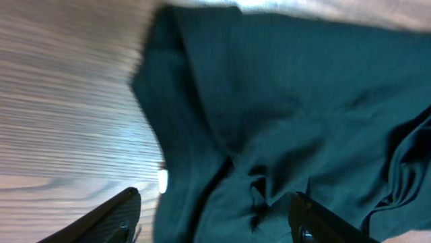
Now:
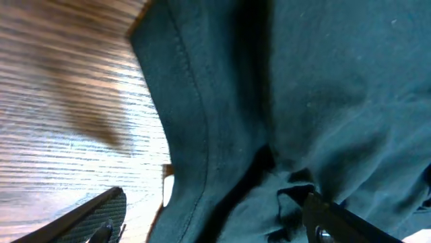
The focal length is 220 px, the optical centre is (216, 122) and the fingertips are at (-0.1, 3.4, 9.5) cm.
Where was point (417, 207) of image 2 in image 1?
[378, 201]
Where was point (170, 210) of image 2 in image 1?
[167, 196]
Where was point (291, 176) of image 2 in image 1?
[250, 170]
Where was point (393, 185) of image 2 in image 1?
[352, 181]
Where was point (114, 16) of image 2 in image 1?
[119, 73]
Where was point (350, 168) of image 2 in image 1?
[295, 164]
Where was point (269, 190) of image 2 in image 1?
[235, 181]
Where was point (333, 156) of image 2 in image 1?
[284, 155]
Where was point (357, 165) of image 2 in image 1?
[301, 162]
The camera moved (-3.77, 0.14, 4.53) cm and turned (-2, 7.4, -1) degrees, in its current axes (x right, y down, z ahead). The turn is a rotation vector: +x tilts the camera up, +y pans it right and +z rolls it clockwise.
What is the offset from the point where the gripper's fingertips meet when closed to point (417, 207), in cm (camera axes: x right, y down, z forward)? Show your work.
In image 1: (378, 201)
Lens distortion: small
Corrected for the turn = (378, 201) rotated by (2, -7.4, 1) degrees = (335, 189)
Parallax in x = 335 - 417 = -82 px
Pixels from centre = 335 - 216 = 119 px
Depth = (focal length * move right - pixels from centre * move ahead) / parallax = (220 * (-3.77) - 119 * 4.53) / (-82) = (-829.4 - 539.07) / (-82) = -1368.47 / (-82) = 16.7 cm
Right of the camera ~ 15.5 cm
Down from the camera ~ 6.6 cm
From the fingertips = (right, down, depth) - fingertips = (15.5, 6.6, 16.7) - (-0.1, 3.4, 9.5) = (15.6, 3.2, 7.2) cm
If I closed now, would that point be between the fingertips? no
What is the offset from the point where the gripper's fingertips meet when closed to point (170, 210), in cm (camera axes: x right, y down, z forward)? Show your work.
In image 1: (167, 196)
Lens distortion: small
Corrected for the turn = (167, 196) rotated by (2, -7.4, 1) degrees = (136, 189)
Parallax in x = 136 - 170 = -34 px
Pixels from centre = 136 - 216 = -80 px
Depth = (focal length * move right - pixels from centre * move ahead) / parallax = (220 * (-3.77) - (-80) * 4.53) / (-34) = (-829.4 - (-362.4)) / (-34) = -467 / (-34) = 13.7 cm
Right of the camera = (x - centre x) * depth / focal length = (170 - 216) * 13.7 / 220 = -2.9 cm
Down from the camera = (y - centre y) * depth / focal length = (210 - 122) * 13.7 / 220 = 5.5 cm
From the fingertips = (right, down, depth) - fingertips = (-2.9, 5.5, 13.7) - (-0.1, 3.4, 9.5) = (-2.8, 2.1, 4.2) cm
If I closed now, would that point be between the fingertips? no
